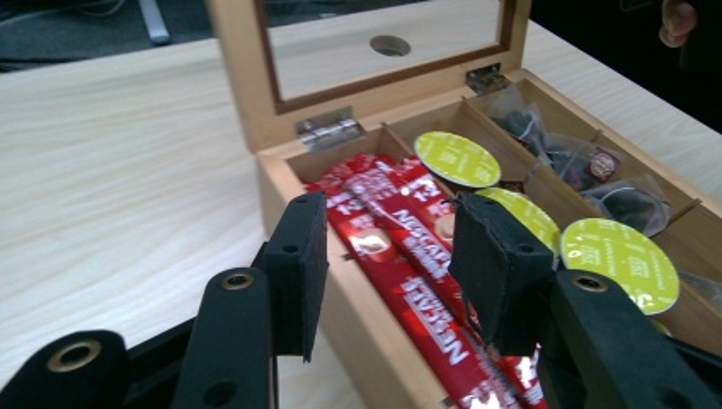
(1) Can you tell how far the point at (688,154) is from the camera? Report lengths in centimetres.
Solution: 37.7 centimetres
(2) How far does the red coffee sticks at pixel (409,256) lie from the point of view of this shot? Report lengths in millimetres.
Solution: 170 millimetres
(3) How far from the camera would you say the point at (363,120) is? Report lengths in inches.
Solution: 9.0 inches
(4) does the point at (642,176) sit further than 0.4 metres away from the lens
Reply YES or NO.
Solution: NO
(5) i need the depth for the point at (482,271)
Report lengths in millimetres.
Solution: 85 millimetres
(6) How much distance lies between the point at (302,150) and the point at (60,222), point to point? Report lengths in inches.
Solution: 6.9 inches
